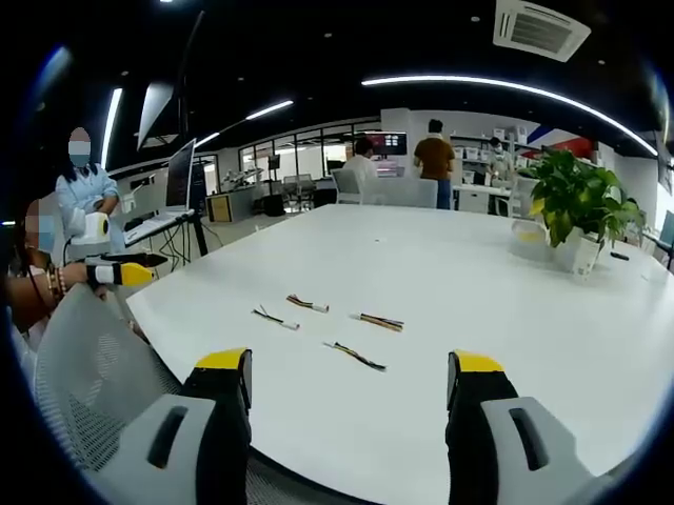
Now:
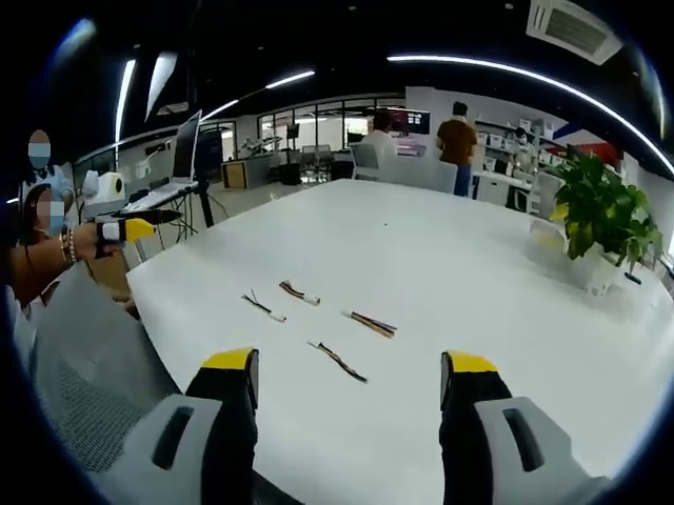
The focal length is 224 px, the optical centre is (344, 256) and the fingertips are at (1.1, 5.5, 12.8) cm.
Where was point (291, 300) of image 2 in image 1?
[300, 310]
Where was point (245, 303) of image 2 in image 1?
[256, 317]
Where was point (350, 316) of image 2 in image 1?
[358, 318]
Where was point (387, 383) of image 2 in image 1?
[402, 370]
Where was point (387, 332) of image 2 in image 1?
[395, 327]
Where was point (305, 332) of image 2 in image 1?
[320, 336]
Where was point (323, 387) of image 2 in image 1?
[345, 380]
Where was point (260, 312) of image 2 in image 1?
[272, 323]
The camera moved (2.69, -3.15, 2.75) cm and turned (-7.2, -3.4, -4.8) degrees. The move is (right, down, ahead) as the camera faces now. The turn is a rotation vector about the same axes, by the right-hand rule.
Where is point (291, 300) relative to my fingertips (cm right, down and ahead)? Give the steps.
In image 1: (300, 310)
Lens distortion: small
Without the rotation = (300, 310) rotated by (7.2, 3.4, 4.8) degrees = (311, 277)
Parallax in y = 277 - 300 = -23 px
Pixels from centre = 277 - 256 = 21 px
Depth = (focal length × move down - pixels from centre × move ahead) / parallax = (224 × (-3.15) - 21 × 2.75) / (-23) = (-705.6 - 57.75) / (-23) = -763.35 / (-23) = 33.2 cm
Right of the camera ≈ -8.3 cm
Down from the camera ≈ 6.7 cm
Offset = (right, down, depth) - fingertips = (-8.3, 6.7, 33.2) - (1.1, 5.5, 12.8) = (-9.4, 1.2, 20.4) cm
Would the fingertips close on that exact spot? no
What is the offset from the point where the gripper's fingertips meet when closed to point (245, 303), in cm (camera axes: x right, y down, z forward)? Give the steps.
In image 1: (256, 317)
Lens distortion: small
Without the rotation = (256, 317) rotated by (7.2, 3.4, 4.8) degrees = (269, 280)
Parallax in x = 269 - 245 = 24 px
Pixels from centre = 269 - 344 = -75 px
Depth = (focal length × move right - pixels from centre × move ahead) / parallax = (224 × 2.69 - (-75) × 2.75) / 24 = (602.56 - (-206.25)) / 24 = 808.81 / 24 = 33.7 cm
Right of the camera ≈ -16.3 cm
Down from the camera ≈ 7.7 cm
Offset = (right, down, depth) - fingertips = (-16.3, 7.7, 33.7) - (1.1, 5.5, 12.8) = (-17.4, 2.2, 20.9) cm
Would the fingertips close on that exact spot? no
